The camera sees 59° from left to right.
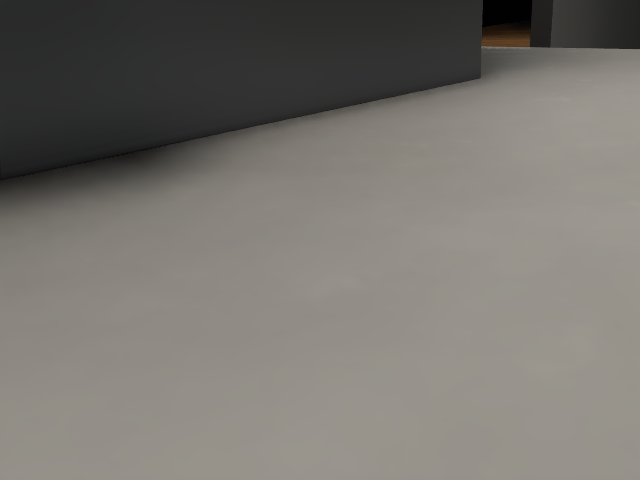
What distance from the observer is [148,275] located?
29.1 centimetres

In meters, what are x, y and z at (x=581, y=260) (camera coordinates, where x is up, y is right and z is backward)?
(-0.010, 0.122, -0.266)

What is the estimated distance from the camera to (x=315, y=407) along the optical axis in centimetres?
18.6

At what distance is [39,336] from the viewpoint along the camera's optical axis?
0.244 m

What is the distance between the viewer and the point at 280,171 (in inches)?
17.68

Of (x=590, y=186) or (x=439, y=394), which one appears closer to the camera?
(x=439, y=394)

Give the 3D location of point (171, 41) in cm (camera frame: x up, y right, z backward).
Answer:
(18.9, -14.2, -54.6)

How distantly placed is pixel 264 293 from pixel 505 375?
11.4cm

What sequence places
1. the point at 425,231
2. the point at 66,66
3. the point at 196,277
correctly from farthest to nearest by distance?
the point at 66,66 > the point at 425,231 > the point at 196,277

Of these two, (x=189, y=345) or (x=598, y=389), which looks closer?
(x=598, y=389)

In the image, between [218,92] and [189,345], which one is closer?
[189,345]

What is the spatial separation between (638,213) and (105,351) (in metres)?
0.279

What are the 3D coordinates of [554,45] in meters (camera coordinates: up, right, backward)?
(0.805, 0.971, -2.367)

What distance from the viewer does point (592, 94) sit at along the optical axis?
628 millimetres

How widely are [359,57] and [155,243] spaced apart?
1.410ft

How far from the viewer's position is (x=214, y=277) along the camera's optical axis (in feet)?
0.927

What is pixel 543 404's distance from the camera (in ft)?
0.586

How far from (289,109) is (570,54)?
0.581 meters

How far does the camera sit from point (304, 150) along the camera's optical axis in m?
0.505

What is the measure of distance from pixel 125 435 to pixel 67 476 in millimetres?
20

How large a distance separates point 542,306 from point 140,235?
23.0 centimetres

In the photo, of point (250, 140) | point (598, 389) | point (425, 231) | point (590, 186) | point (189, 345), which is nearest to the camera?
point (598, 389)

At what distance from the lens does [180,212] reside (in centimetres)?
37.8
